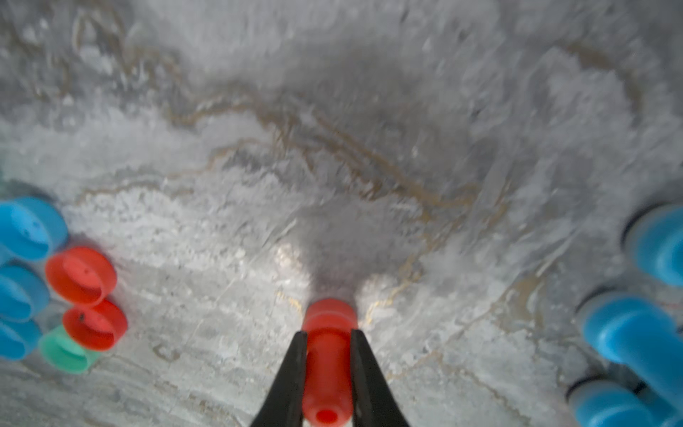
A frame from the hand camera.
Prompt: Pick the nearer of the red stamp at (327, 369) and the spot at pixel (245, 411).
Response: the red stamp at (327, 369)

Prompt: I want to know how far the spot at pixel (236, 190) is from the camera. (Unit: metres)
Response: 0.086 m

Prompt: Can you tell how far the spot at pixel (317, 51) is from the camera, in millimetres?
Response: 70 mm

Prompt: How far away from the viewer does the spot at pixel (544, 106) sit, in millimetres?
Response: 72 mm

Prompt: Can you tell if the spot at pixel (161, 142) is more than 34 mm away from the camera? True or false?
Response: true

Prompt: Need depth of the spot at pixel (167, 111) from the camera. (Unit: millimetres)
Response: 78 mm

